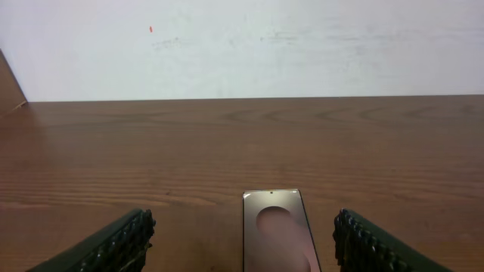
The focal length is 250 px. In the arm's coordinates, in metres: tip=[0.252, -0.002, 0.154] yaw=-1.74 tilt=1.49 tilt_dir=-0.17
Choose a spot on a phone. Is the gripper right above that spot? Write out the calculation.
Phone: pixel (280, 250)
Spot straight below the gripper: below the picture
Error right in the picture ≈ 0.038 m
Error up in the picture ≈ 0.102 m
Picture right, in the arm's axes = (cos(yaw), sin(yaw)) = (cos(-1.74), sin(-1.74)) = (-0.168, -0.986)
Picture up, in the arm's axes = (-sin(yaw), cos(yaw)) = (0.986, -0.168)
Move = error right × picture right + error up × picture up = 0.038 × (-0.168, -0.986) + 0.102 × (0.986, -0.168) = (0.094, -0.055) m
New position = tip + move = (0.252, -0.002) + (0.094, -0.055) = (0.346, -0.057) m
Distance to move = √(0.094² + (-0.055)²) = 0.109 m
Lined up (within 0.02 m)? 0.109 ≥ 0.02, so no
